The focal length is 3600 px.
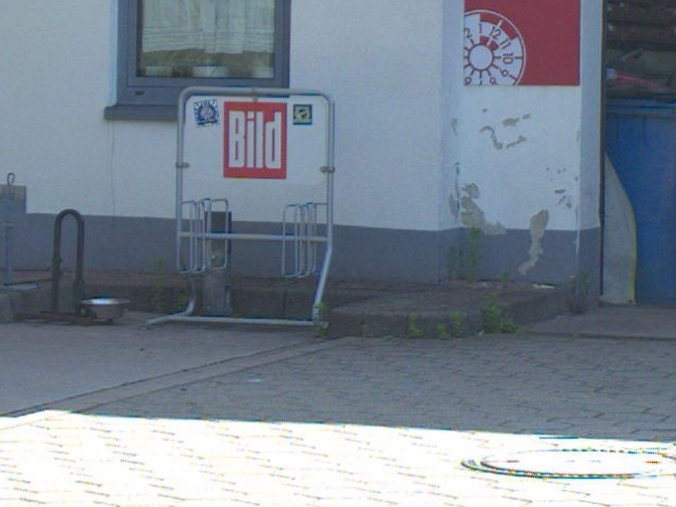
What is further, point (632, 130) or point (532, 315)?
point (632, 130)

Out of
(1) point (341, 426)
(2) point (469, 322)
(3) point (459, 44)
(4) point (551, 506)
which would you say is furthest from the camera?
(3) point (459, 44)

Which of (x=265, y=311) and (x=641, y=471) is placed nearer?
(x=641, y=471)

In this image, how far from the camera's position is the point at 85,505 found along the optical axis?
32.3ft

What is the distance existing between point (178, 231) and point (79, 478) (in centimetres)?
786

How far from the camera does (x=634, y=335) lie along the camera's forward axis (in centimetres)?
1506

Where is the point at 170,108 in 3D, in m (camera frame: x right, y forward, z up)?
(-0.85, 18.33, 0.73)

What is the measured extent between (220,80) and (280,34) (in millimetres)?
1465

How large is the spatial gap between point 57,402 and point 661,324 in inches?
152

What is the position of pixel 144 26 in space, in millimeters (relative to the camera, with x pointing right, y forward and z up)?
(-988, 18404, 1153)

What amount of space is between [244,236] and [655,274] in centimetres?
229

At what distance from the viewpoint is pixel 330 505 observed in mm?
9982

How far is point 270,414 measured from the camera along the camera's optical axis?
12.2 meters

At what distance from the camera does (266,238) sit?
59.4 feet

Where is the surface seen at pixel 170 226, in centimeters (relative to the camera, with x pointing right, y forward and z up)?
(-85, 1834, 13)

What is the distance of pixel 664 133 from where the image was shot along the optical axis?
1852 centimetres

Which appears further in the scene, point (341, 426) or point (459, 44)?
point (459, 44)

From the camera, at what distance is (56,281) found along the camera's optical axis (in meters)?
17.3

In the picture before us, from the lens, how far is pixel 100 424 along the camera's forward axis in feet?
39.1

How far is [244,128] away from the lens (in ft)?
56.1

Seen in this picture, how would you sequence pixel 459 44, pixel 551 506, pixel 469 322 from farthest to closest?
pixel 459 44 > pixel 469 322 > pixel 551 506

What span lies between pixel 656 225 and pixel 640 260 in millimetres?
193

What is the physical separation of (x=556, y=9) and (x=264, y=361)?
14.5 ft
